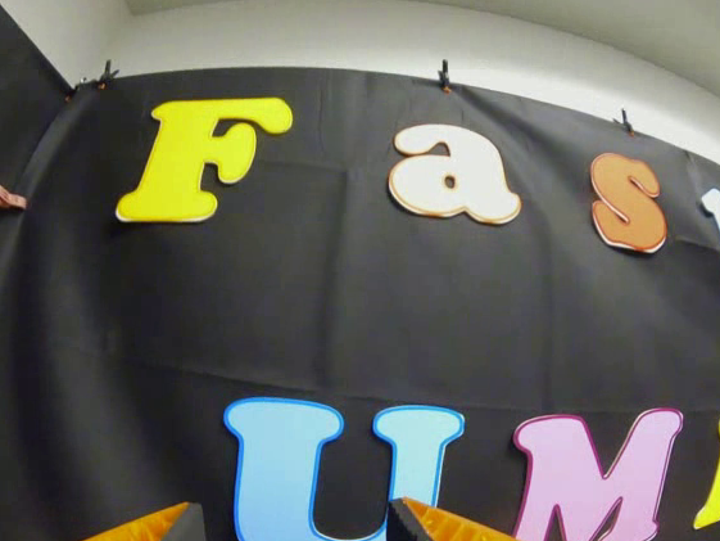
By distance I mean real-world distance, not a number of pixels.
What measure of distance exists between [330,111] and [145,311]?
0.524m

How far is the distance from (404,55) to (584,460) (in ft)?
3.149

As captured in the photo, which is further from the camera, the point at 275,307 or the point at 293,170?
the point at 293,170

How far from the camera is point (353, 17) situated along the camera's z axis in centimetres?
90.4

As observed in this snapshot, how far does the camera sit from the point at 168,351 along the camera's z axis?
52.6 centimetres

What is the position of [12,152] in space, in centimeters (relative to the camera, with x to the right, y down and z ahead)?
(-67.1, -30.2, 57.3)

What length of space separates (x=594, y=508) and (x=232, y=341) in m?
0.644

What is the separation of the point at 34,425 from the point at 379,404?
1.746ft

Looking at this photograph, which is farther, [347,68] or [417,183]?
[347,68]

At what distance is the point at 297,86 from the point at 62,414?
79.7 centimetres

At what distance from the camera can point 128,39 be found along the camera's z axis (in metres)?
0.861

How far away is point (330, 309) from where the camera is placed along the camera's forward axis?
571mm

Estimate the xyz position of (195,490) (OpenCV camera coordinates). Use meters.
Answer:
(-0.213, 0.336, 0.447)

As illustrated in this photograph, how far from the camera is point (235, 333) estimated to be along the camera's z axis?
54.5 cm

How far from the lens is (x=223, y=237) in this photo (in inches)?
23.81

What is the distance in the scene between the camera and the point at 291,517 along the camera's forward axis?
444mm

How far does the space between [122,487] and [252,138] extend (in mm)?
685

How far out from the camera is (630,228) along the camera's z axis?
2.209 feet

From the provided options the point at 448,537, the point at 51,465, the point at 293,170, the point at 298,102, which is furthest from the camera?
the point at 298,102

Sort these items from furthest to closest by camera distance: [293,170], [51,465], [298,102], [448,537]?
[298,102], [293,170], [51,465], [448,537]

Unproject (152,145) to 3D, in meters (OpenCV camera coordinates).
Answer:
(-0.378, -0.280, 0.673)

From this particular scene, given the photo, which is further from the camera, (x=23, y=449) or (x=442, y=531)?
(x=23, y=449)

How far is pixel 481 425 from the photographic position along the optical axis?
20.42 inches
